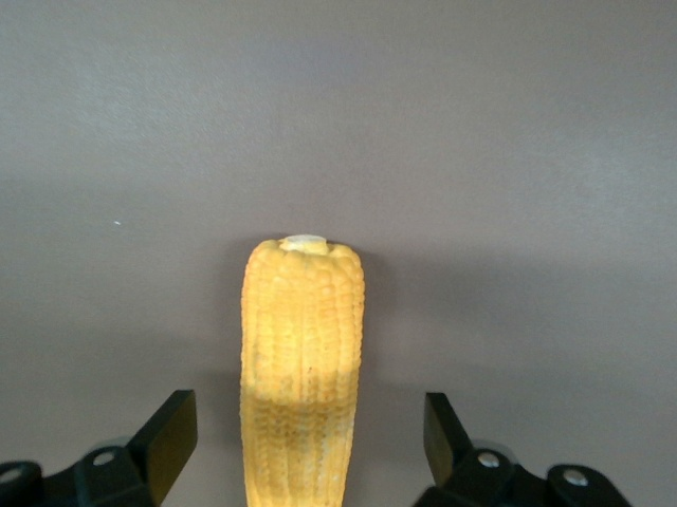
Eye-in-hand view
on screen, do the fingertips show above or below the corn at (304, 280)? below
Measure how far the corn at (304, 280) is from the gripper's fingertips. 5.1 cm
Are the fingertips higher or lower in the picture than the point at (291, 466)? higher
